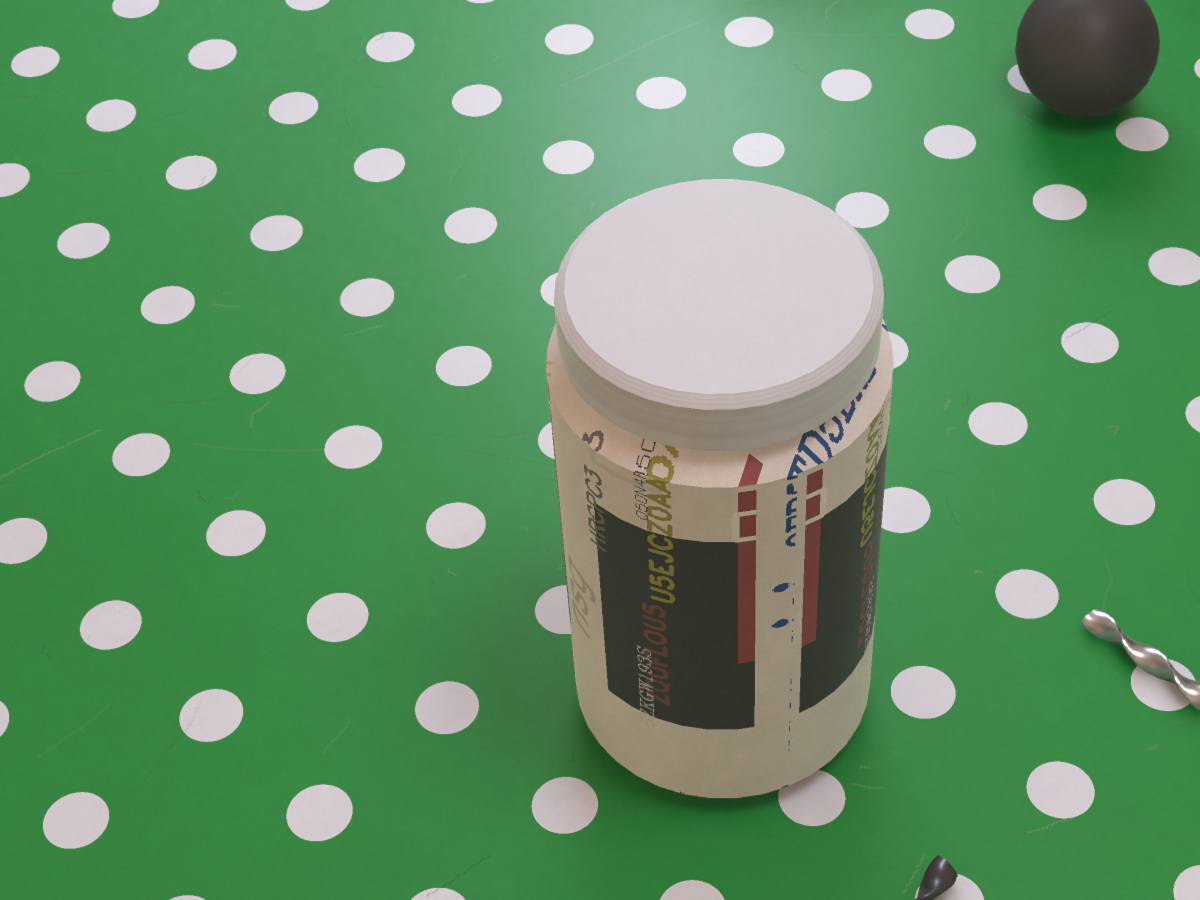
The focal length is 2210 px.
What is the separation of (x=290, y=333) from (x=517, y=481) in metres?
0.083

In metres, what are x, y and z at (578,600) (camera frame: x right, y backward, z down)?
(-0.004, -0.458, 0.031)

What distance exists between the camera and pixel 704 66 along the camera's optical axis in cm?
65.7

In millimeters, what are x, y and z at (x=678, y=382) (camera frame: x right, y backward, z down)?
(14, -393, -12)

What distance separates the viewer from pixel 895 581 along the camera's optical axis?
1.721 ft

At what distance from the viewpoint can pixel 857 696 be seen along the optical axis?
0.480 meters

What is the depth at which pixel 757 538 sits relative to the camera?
0.414 metres

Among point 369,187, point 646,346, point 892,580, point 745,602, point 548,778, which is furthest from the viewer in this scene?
point 369,187

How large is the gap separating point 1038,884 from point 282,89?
0.334m

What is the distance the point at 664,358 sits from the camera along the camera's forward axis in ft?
1.303

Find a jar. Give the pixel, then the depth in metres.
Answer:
(721, 480), 0.402 metres

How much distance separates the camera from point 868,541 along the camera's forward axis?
0.441m

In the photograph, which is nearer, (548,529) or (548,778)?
(548,778)

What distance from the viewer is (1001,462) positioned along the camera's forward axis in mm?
548

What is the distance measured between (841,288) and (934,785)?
13.4cm

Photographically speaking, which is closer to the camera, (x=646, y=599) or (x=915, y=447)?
(x=646, y=599)

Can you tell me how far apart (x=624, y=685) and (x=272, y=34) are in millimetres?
298

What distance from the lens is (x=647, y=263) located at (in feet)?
1.358
